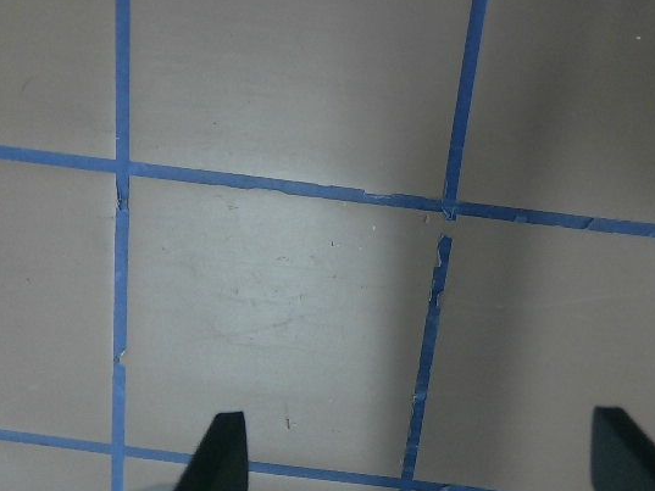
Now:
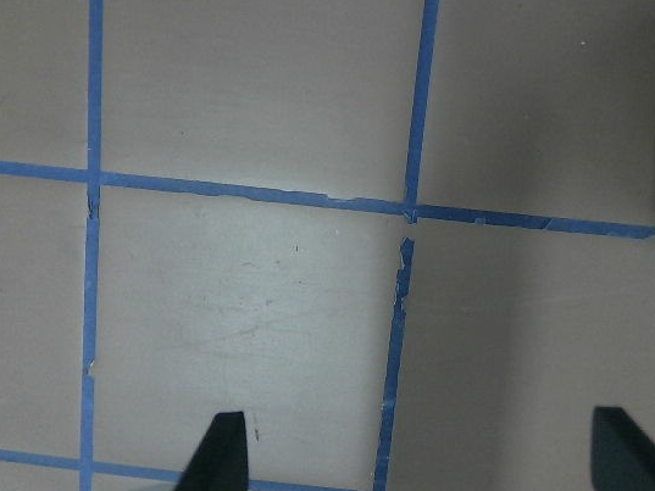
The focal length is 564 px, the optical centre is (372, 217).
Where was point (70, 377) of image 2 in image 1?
[101, 365]
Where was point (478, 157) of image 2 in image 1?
[522, 155]
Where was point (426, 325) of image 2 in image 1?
[460, 322]
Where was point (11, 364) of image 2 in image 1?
[41, 352]
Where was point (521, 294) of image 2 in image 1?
[558, 293]
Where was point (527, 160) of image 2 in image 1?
[572, 159]
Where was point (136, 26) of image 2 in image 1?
[165, 8]
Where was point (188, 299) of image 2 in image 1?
[220, 291]
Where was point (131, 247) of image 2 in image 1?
[161, 239]
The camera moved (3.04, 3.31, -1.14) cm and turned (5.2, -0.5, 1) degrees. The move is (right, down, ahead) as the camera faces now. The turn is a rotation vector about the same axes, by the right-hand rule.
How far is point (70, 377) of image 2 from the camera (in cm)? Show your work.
Match in image 1: (101, 365)
Lens distortion: small
Without the rotation = (101, 365) rotated by (-5.2, 0.5, -1) degrees = (102, 425)
Parallax in y = 425 - 377 = 48 px
Pixels from centre = 425 - 217 = 208 px
Depth = (focal length × move down - pixels from centre × move ahead) / parallax = (564 × 3.31 - 208 × (-1.14)) / 48 = (1866.84 - (-237.12)) / 48 = 2103.96 / 48 = 43.8 cm
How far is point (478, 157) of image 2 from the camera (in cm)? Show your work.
Match in image 1: (522, 155)
Lens distortion: small
Without the rotation = (522, 155) rotated by (-5.2, 0.5, -1) degrees = (526, 204)
Parallax in x = 526 - 478 = 48 px
Pixels from centre = 526 - 372 = 154 px
Depth = (focal length × move right - pixels from centre × move ahead) / parallax = (564 × 3.04 - 154 × (-1.14)) / 48 = (1714.56 - (-175.56)) / 48 = 1890.12 / 48 = 39.4 cm
